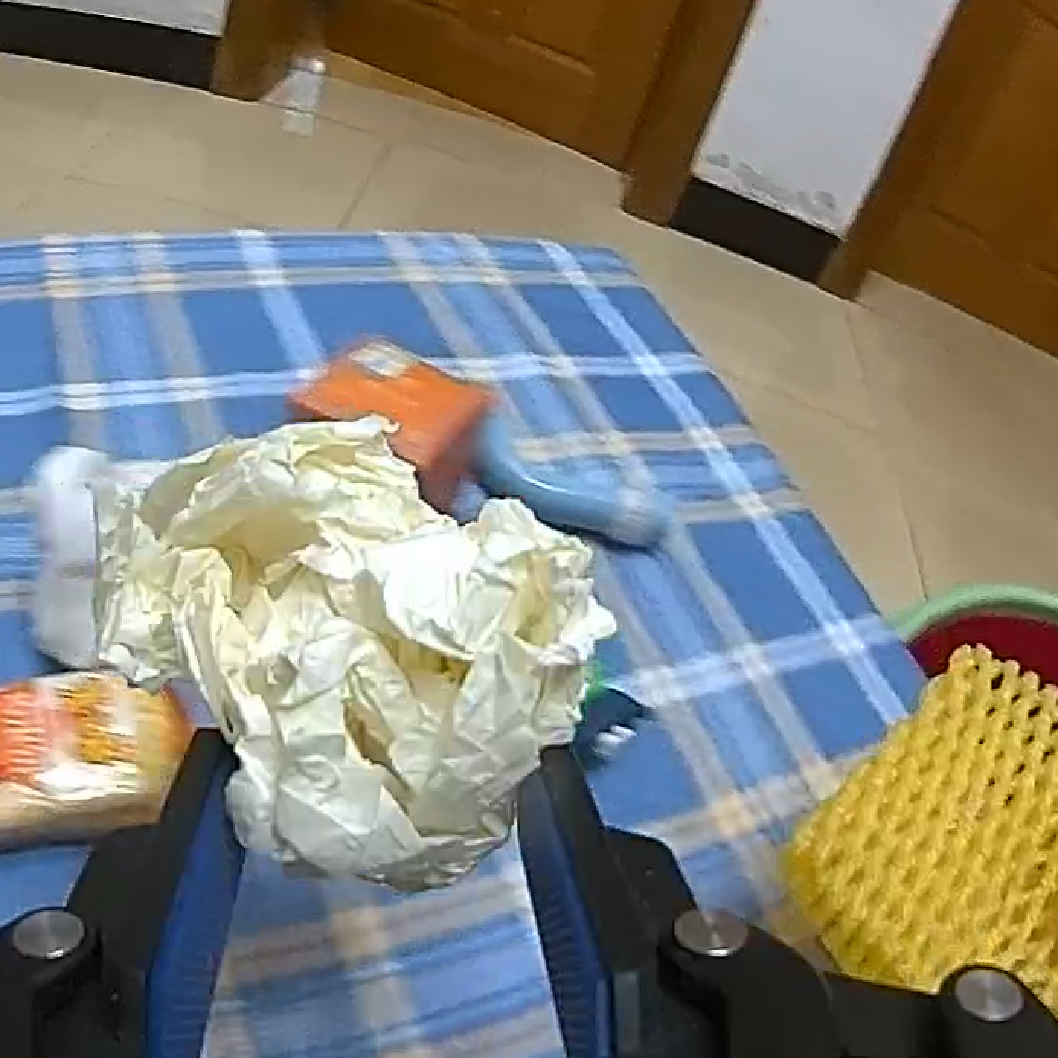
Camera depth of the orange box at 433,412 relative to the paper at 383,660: farther.
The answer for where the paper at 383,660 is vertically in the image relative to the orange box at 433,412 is down.
